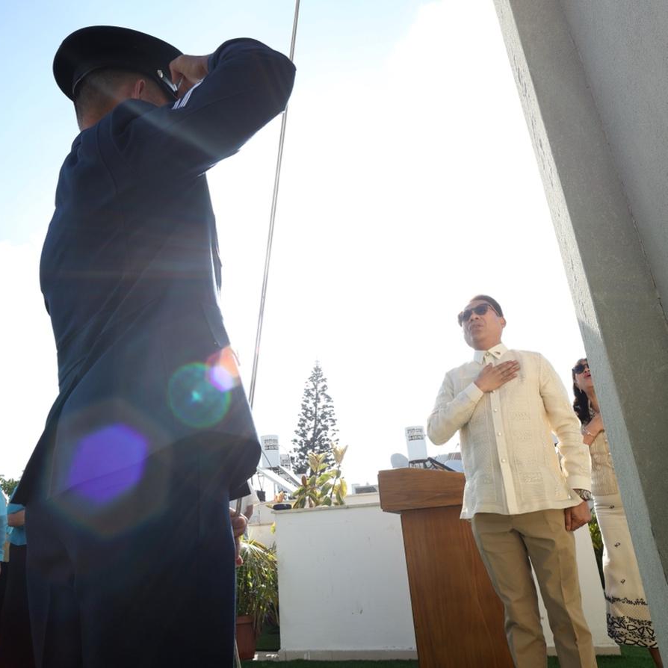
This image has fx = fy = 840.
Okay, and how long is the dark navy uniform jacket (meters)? 0.85
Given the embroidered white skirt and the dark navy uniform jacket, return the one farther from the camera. embroidered white skirt
